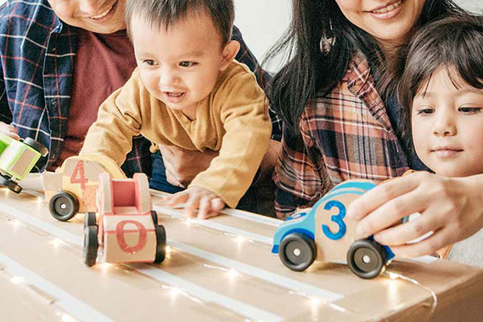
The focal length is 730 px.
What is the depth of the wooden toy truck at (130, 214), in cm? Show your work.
Edges: (136, 174), (136, 263)
Real span: about 9.3 cm
Apparent span = 263 - 174 = 89 px
Distance from the camera = focal length * real span / apparent span = 730 * 9.3 / 89 = 76.3 cm
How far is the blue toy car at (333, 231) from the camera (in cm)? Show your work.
Edges: (271, 251), (392, 251)
Real span: about 12.3 cm
Apparent span = 392 - 271 = 121 px
Distance from the camera = focal length * real span / apparent span = 730 * 12.3 / 121 = 74.2 cm
